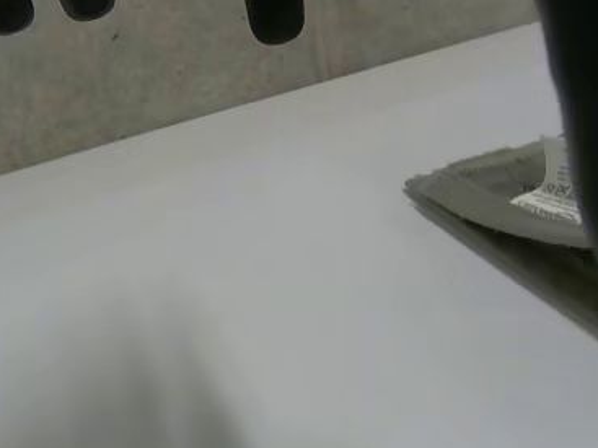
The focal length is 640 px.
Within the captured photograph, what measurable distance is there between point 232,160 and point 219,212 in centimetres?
9.5

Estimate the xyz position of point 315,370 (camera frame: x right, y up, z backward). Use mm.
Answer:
(7, -63, -280)

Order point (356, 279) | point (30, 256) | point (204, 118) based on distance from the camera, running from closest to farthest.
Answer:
1. point (356, 279)
2. point (30, 256)
3. point (204, 118)

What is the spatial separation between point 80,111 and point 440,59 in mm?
385

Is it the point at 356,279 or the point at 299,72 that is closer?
the point at 356,279

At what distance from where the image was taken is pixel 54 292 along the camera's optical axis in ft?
1.236

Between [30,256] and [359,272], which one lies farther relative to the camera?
[30,256]

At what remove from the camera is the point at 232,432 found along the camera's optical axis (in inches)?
10.03

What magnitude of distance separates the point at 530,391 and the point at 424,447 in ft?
0.159

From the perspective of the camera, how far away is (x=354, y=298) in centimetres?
32.4

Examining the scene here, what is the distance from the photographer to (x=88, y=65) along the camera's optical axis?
0.598 meters

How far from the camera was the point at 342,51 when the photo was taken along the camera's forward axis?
0.697 meters

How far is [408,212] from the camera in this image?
395mm

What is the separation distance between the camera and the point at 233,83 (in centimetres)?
66.0

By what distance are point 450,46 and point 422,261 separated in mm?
475

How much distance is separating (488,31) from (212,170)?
1.388 feet

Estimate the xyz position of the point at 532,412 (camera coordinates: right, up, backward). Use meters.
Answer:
(0.084, -0.068, -0.239)

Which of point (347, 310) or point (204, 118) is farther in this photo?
point (204, 118)

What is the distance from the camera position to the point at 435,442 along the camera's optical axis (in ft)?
0.770

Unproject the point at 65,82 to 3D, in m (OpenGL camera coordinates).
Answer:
(-0.223, 0.136, -0.596)

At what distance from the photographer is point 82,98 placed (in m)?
0.607

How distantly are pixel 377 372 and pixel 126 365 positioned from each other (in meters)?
0.119

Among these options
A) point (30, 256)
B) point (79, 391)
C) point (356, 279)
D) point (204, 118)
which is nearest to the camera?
point (79, 391)
